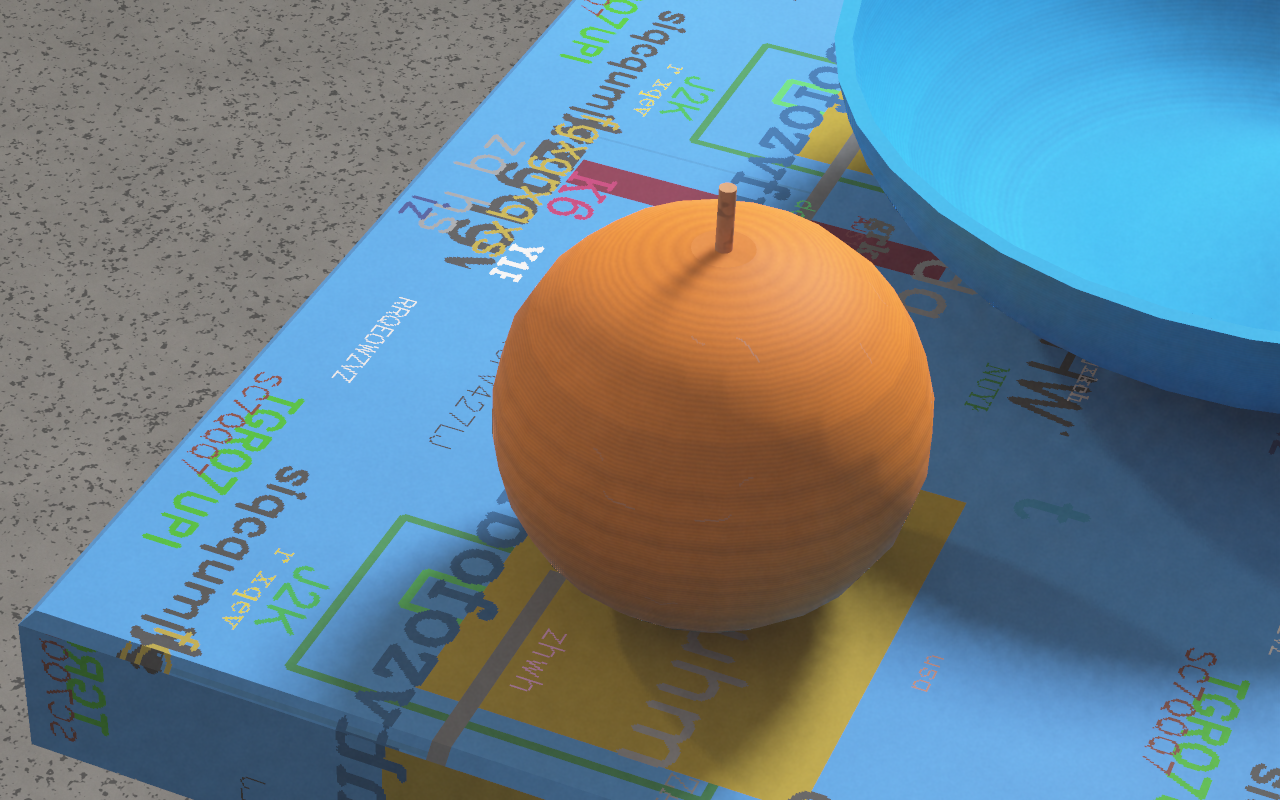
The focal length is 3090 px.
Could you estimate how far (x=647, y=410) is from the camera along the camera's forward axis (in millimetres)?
417

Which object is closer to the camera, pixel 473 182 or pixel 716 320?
pixel 716 320

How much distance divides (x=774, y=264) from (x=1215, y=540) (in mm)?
94

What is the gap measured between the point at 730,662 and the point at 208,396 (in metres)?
1.239

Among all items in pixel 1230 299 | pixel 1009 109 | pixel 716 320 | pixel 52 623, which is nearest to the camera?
pixel 716 320

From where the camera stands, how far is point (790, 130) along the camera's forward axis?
563mm

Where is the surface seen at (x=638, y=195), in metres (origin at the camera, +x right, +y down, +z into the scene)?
(0.000, -0.036, 0.544)

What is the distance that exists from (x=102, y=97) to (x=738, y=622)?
151.5 centimetres

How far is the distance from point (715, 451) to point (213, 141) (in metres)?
1.478

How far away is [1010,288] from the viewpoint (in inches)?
18.46

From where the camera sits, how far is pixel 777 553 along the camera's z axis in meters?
0.423

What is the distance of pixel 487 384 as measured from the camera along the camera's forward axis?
49.9 centimetres

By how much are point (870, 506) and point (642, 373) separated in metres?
0.038

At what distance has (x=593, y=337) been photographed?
1.387 feet

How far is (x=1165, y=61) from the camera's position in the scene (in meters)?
0.565

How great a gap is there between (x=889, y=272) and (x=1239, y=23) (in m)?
0.092

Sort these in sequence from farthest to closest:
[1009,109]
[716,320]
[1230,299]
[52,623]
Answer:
[1009,109] > [1230,299] > [52,623] > [716,320]

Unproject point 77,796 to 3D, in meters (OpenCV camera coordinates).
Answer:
(-0.259, 0.183, 1.422)

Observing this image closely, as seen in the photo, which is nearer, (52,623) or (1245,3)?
(52,623)

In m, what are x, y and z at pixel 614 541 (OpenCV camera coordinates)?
(-0.004, 0.019, 0.424)

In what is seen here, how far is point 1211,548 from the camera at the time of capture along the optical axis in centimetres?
47.3

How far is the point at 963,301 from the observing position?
52.2 cm

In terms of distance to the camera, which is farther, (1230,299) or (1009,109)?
(1009,109)
